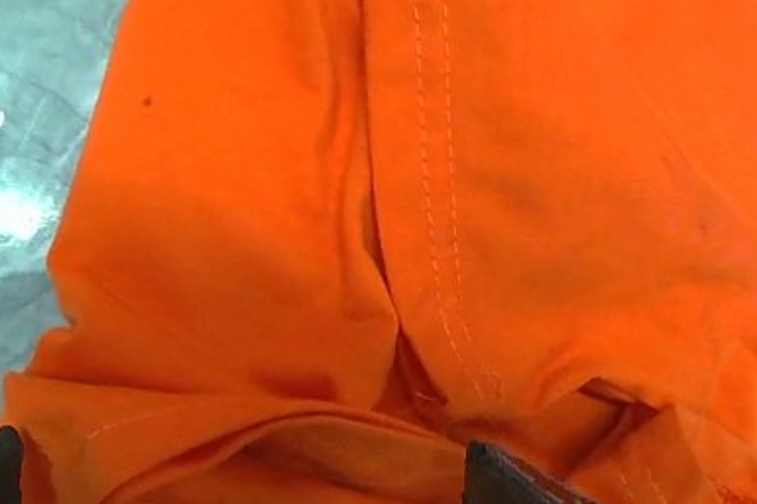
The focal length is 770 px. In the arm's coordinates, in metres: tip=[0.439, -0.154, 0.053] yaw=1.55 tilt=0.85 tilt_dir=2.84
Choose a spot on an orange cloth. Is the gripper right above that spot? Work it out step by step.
Orange cloth: at (524, 170)
Going straight down, the gripper lands at: (233, 450)
Offset right in the picture ≈ 0.070 m
Offset up in the picture ≈ 0.060 m
Picture right, in the arm's axes = (cos(yaw), sin(yaw)) = (cos(1.55), sin(1.55)) = (0.021, 1.000)
Picture up, in the arm's axes = (-sin(yaw), cos(yaw)) = (-1.000, 0.021)
Move = offset right * picture right + offset up * picture up = 0.070 * (0.021, 1.000) + 0.060 * (-1.000, 0.021) = (-0.059, 0.071) m
Goal = tip + move = (0.439, -0.154) + (-0.059, 0.071) = (0.380, -0.083) m
Length of the move = sqrt((-0.059)^2 + 0.071^2) = 0.092 m
Lined up (within 0.02 m)? 0.092 >= 0.02, so no
